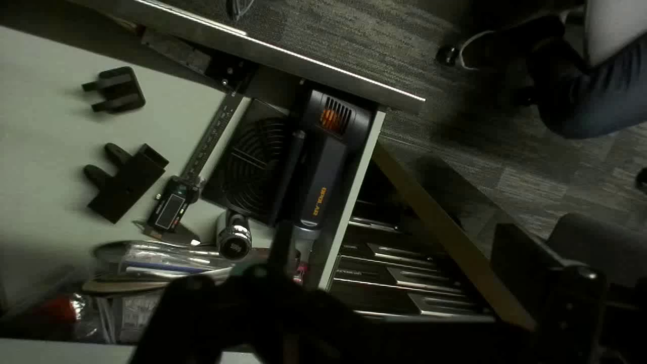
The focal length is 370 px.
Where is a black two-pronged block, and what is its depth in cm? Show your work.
Position in the image: (126, 185)
Endpoints: (88, 208), (147, 145)
Span in the image = √((147 - 88)² + (208 - 145)²) = 86 px
True span ≈ 8.5 cm
Distance = focal length × true span / span in the image = 370 × 8.5 / 86 = 36.6 cm
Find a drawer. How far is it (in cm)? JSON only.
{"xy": [45, 131], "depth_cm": 36.2}
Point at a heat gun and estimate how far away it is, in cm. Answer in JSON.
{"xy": [323, 177], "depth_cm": 40.1}
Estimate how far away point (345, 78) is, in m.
0.353
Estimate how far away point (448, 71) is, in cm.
142.9
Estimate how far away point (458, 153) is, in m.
1.571
